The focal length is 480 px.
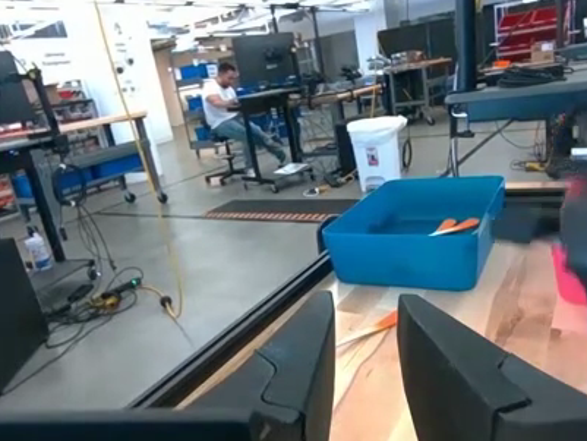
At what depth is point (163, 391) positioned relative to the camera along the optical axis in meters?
0.418

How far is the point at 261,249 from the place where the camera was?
3358 mm

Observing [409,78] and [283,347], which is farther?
[409,78]

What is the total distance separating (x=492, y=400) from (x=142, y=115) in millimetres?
5427

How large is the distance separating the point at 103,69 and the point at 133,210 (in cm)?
163.1

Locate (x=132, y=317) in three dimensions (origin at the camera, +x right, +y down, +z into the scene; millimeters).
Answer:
(-899, 543, 2708)

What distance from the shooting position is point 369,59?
17.419 feet

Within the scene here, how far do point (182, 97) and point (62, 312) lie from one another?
351.4cm

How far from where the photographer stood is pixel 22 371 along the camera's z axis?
7.775 feet

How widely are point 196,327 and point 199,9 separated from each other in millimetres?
4254

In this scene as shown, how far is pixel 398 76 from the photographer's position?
5.473m

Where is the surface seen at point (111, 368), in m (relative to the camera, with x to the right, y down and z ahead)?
(-0.836, 0.685, 2.227)

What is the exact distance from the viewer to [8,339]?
230.7 centimetres

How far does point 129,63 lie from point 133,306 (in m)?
3.602

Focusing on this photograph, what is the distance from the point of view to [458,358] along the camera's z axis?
2.78 inches

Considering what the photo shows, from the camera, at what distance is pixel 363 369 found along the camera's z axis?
407 millimetres

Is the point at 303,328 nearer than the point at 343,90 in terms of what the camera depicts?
Yes

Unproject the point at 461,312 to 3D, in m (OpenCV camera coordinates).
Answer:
(0.170, 0.093, 0.466)

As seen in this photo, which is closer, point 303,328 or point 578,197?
point 303,328

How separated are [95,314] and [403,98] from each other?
4182 mm

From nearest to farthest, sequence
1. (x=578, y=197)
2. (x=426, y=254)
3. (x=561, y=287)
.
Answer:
(x=578, y=197) → (x=561, y=287) → (x=426, y=254)

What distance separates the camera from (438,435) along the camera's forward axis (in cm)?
7.5

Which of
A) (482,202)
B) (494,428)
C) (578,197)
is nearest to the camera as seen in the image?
(494,428)
